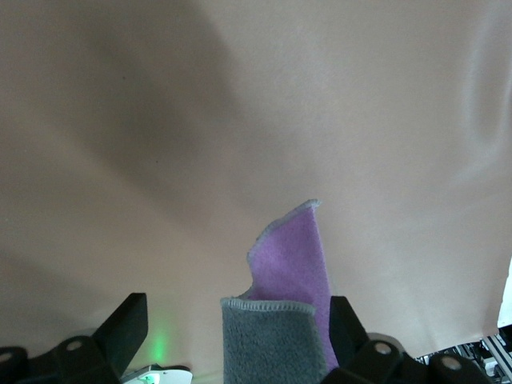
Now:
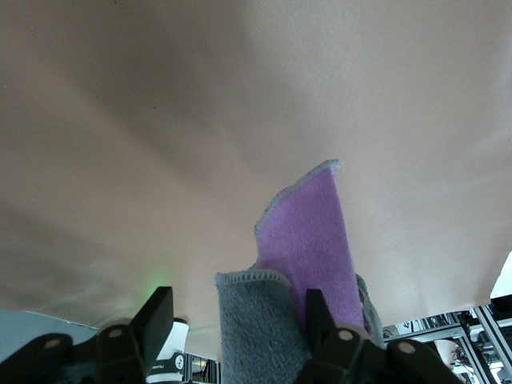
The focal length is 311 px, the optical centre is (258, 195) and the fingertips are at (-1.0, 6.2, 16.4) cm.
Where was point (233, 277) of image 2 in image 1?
[235, 301]
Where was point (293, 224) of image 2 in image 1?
[283, 253]
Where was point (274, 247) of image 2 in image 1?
[265, 273]
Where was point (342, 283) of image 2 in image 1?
[325, 308]
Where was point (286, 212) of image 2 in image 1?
[277, 241]
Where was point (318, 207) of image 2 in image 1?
[303, 239]
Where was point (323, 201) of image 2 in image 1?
[307, 234]
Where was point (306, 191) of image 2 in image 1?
[294, 224]
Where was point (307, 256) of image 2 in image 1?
[296, 282]
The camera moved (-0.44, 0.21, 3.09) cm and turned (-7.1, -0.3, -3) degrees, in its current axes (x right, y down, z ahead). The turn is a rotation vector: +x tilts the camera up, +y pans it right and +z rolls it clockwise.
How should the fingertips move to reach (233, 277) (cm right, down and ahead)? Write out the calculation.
In image 1: (235, 301)
Lens distortion: small, but there's too little parallax to triangulate reliably
Depth ≈ 15.2 cm
Right of the camera = (x − centre x) × depth ÷ focal length = (233 − 258) × 15.2 ÷ 311 = -1.2 cm
Down from the camera = (y − centre y) × depth ÷ focal length = (277 − 195) × 15.2 ÷ 311 = 4.0 cm
From the fingertips = (right, down, depth) − fingertips = (-1.2, 4.0, 15.2) − (-1.0, 6.2, 16.4) = (-0.2, -2.2, -1.2) cm
Between the fingers? no
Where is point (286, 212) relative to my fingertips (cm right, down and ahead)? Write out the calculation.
In image 1: (277, 241)
Lens distortion: small
With the camera's turn undone = (277, 241) rotated by (7.1, 0.3, 3) degrees = (277, 203)
Disparity in x = 277 − 286 = -9 px, too small to triangulate
Depth ≈ 17.0 cm
Right of the camera = (x − centre x) × depth ÷ focal length = (286 − 258) × 17.0 ÷ 311 = 1.5 cm
Down from the camera = (y − centre y) × depth ÷ focal length = (212 − 195) × 17.0 ÷ 311 = 0.9 cm
From the fingertips = (right, down, depth) − fingertips = (1.5, 0.9, 17.0) − (-1.0, 6.2, 16.4) = (2.5, -5.3, 0.6) cm
Between the fingers? no
